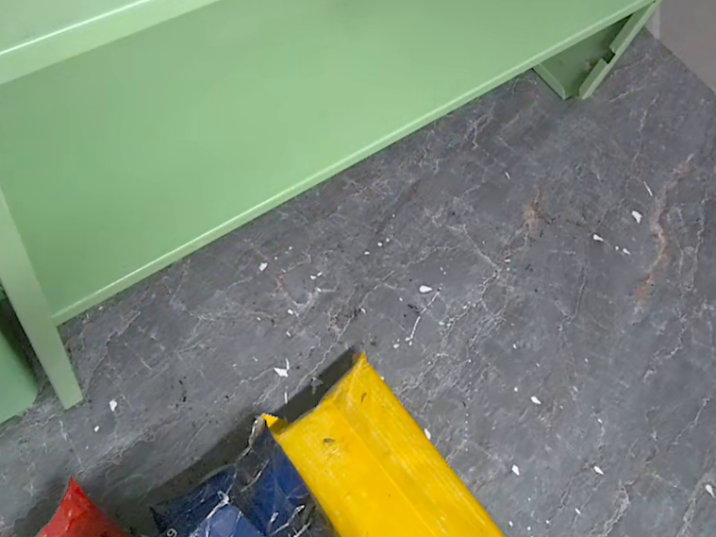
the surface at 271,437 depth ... 0.38 metres
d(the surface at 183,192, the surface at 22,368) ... 0.12 metres
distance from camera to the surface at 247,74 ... 0.38 metres
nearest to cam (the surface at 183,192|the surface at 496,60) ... The surface at 183,192
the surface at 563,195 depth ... 0.56 metres
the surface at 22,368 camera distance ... 0.32 metres
